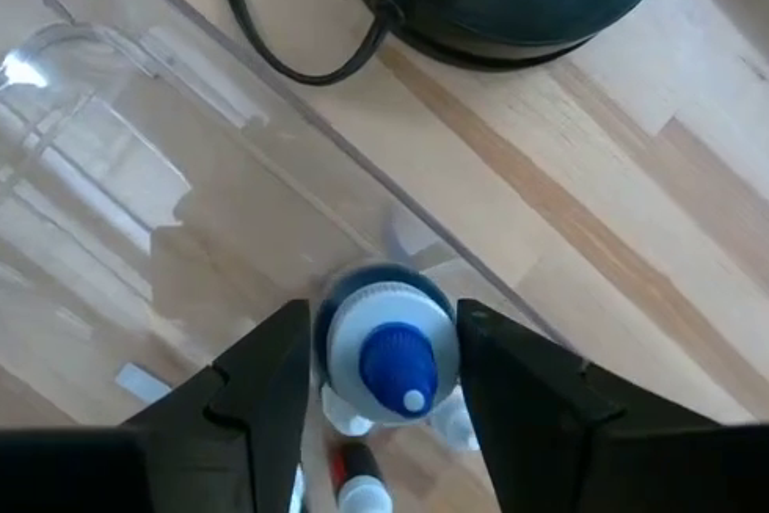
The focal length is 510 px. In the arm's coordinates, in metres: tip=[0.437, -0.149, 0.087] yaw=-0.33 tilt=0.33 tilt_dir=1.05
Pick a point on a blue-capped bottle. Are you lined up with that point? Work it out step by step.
Blue-capped bottle: at (389, 352)
Spot straight below the gripper: (388, 317)
Offset right in the image: about -0.003 m
Offset up in the image: about -0.002 m
Image right, in the arm's axes = (cos(yaw), sin(yaw)) = (cos(-0.33), sin(-0.33)) = (0.946, -0.324)
Image up, in the arm's axes = (-sin(yaw), cos(yaw)) = (0.324, 0.946)
Move = offset right * image right + offset up * image up = -0.003 * (0.946, -0.324) + (-0.002) * (0.324, 0.946) = (-0.003, -0.001) m
Goal = tip + move = (0.437, -0.149) + (-0.003, -0.001) = (0.434, -0.150) m
Length of the move = sqrt((-0.003)^2 + (-0.001)^2) = 0.003 m
Lined up (within 0.02 m)? 0.003 < 0.02, so yes
